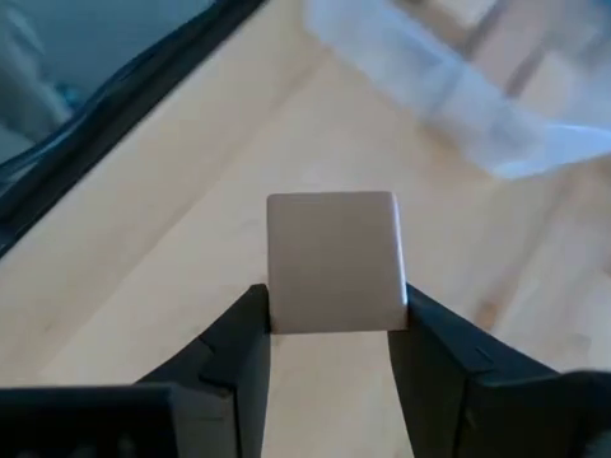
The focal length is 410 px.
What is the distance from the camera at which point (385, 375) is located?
0.22m

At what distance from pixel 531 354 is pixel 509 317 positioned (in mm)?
24

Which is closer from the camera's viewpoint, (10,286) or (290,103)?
(10,286)

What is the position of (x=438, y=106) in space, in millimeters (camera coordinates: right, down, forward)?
(76, -71, 241)

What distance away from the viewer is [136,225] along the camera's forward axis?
209 millimetres

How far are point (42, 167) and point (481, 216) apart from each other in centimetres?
24.7

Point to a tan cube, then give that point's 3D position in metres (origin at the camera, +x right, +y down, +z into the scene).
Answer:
(334,260), at (0.006, 0.007, 0.088)

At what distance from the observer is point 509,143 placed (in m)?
0.23

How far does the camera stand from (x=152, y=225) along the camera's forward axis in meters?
0.21

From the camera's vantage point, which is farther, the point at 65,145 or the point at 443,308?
the point at 65,145

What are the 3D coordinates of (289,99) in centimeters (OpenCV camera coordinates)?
(-1.0, -7.6, 24.3)

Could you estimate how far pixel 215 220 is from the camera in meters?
0.22

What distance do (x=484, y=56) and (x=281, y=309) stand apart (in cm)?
24.1

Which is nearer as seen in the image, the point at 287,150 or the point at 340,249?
the point at 340,249

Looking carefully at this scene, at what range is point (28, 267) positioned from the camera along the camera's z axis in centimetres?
19.4

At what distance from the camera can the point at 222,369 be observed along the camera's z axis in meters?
0.06

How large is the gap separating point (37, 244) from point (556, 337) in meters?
0.29

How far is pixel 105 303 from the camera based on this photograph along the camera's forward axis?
0.20 meters
